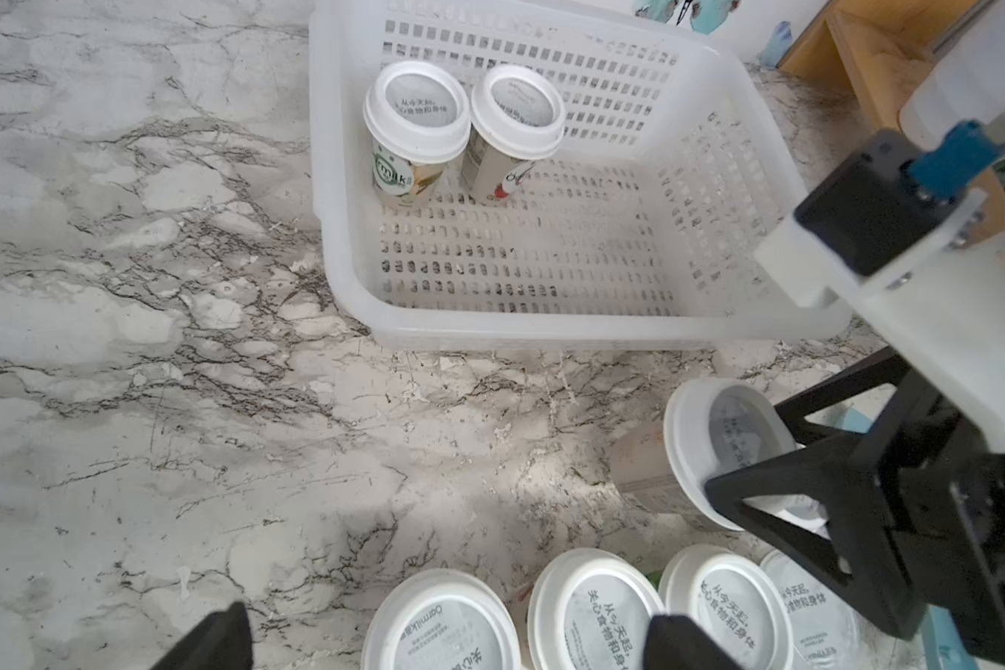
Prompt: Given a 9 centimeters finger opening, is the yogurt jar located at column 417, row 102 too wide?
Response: No.

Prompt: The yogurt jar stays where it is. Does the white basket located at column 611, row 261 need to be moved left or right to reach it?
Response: Left.

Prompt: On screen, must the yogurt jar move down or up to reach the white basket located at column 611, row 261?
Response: Down.

